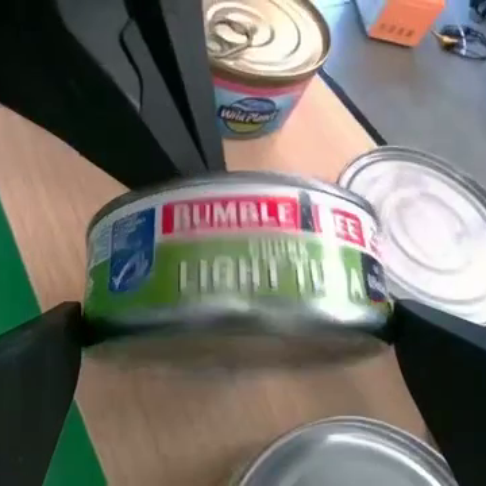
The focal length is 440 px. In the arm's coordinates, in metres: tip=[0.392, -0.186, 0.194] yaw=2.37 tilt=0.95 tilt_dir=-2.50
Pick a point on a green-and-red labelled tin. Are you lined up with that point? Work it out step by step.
Green-and-red labelled tin: pixel (232, 276)
Going straight down, the gripper lands at: (241, 318)
Gap right in the picture ≈ -0.010 m
Gap up in the picture ≈ -0.003 m
Picture right, in the arm's axes = (cos(yaw), sin(yaw)) = (cos(2.37), sin(2.37)) = (-0.717, 0.697)
Picture up, in the arm's axes = (-sin(yaw), cos(yaw)) = (-0.697, -0.717)
Move = gap right * picture right + gap up * picture up = -0.010 * (-0.717, 0.697) + (-0.003) * (-0.697, -0.717) = (0.009, -0.005) m
New position = tip + move = (0.392, -0.186) + (0.009, -0.005) = (0.401, -0.191) m
Distance to move = sqrt(0.009^2 + (-0.005)^2) = 0.010 m
Lined up (within 0.02 m)? 0.010 < 0.02, so yes
